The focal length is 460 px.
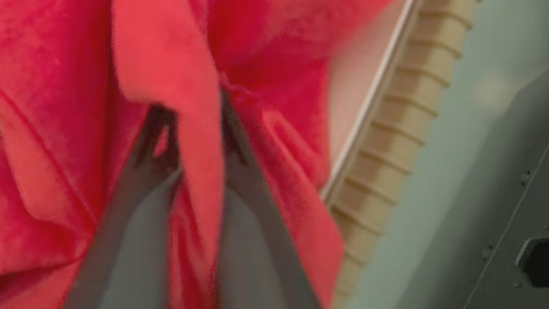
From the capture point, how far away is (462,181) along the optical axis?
0.979 feet

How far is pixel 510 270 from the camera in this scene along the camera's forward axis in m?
0.251

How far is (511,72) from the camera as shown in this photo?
0.306m

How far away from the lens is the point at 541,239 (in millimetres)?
247

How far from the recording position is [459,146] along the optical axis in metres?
0.298

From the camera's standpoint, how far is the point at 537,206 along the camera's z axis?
256 mm

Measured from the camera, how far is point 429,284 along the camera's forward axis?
0.288 meters

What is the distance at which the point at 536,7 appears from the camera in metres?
0.306

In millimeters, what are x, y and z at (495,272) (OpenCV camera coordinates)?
(105, 55, 257)

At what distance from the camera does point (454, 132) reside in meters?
0.296
